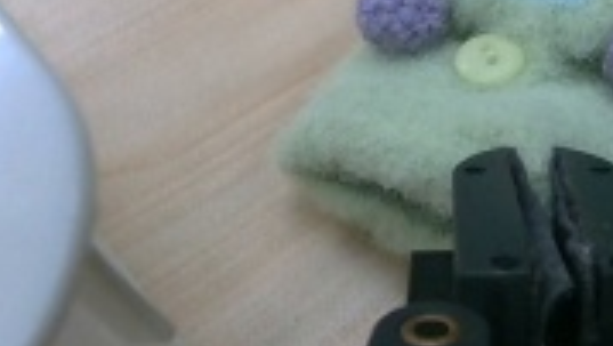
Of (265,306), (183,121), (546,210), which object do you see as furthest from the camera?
(183,121)

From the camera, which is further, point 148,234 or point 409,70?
point 148,234

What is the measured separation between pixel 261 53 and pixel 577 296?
0.104 metres

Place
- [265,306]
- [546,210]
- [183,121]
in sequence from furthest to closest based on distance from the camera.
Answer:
[183,121]
[265,306]
[546,210]

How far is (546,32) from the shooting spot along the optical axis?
10.1 cm

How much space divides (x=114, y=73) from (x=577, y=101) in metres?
0.102

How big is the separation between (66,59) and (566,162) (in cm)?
11.7

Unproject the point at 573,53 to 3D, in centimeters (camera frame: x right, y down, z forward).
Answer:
(3.8, -1.7, 9.9)

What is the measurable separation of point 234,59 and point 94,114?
2.9cm

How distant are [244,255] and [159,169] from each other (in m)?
0.026

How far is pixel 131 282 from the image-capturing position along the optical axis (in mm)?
138

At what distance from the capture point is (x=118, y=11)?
0.573ft

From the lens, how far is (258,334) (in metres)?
0.129

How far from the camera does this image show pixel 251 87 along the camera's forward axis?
0.157m

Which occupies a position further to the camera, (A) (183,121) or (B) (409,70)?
(A) (183,121)

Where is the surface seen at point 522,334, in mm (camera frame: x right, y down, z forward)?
(21, 16, 70)

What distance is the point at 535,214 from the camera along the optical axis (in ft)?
0.273

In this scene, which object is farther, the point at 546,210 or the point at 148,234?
the point at 148,234

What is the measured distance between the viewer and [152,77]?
0.163m

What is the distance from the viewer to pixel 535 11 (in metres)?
0.102

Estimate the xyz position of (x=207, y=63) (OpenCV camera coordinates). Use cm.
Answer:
(-2.0, -2.3, 16.2)

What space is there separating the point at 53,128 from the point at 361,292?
70 millimetres

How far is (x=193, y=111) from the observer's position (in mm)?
156
